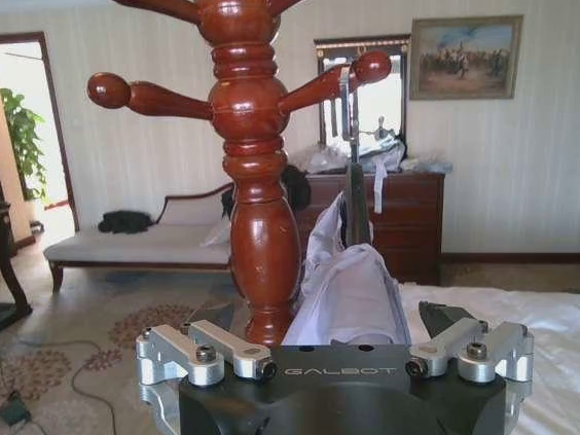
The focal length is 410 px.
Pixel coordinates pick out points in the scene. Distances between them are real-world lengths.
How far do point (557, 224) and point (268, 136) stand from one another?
12.294 ft

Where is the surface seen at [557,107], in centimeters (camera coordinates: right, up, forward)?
(214.3, 88.1, 313.3)

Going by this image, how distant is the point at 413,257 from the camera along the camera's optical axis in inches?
123.00

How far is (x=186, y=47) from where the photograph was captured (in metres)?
3.470

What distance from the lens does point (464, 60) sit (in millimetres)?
3142

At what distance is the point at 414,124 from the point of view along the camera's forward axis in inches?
131.53

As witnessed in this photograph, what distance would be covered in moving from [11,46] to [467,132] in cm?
416.5

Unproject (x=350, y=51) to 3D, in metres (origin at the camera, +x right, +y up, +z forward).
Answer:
(0.480, 1.318, 3.199)

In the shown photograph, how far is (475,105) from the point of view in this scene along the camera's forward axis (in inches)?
127.03

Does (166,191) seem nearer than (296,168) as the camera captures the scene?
No

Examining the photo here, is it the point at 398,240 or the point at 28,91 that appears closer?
the point at 398,240

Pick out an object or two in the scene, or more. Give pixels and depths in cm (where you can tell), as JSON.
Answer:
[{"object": "red-brown wooden coat stand", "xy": [252, 181], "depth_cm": 43.7}, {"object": "black clothes hanger", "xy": [356, 206]}, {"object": "shirt", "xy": [350, 293]}]

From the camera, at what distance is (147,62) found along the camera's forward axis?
3553 mm

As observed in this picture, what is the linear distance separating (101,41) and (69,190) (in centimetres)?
141.8

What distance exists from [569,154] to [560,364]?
2.730 metres

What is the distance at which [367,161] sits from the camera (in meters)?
2.992

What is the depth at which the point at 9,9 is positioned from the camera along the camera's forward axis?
3.628m

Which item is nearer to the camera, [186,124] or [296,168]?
[296,168]
